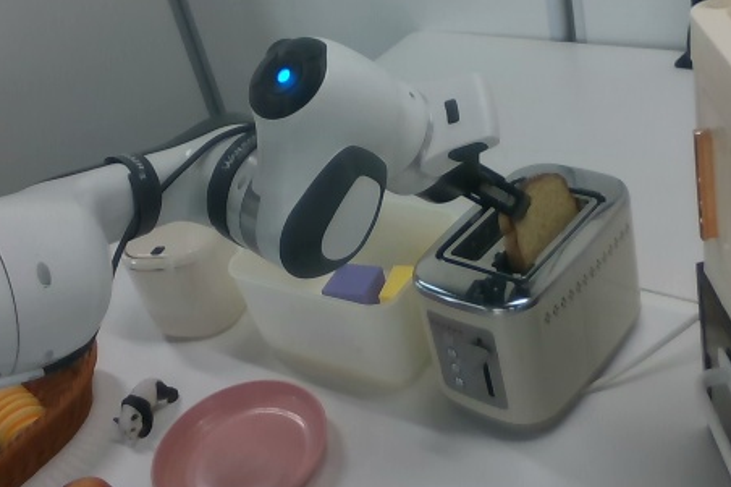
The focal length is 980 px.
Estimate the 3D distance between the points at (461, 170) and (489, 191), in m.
0.047
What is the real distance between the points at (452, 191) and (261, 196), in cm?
20.0
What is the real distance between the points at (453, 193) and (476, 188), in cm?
2.5
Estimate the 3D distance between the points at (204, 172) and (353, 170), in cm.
13.1
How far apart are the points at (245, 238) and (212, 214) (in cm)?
4.0
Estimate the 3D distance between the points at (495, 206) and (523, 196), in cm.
4.7
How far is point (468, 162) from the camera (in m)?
0.866
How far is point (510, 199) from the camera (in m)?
0.889
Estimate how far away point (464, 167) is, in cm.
86.5
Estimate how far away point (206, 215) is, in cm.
80.2
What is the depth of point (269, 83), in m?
0.727
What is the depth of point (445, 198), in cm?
88.1
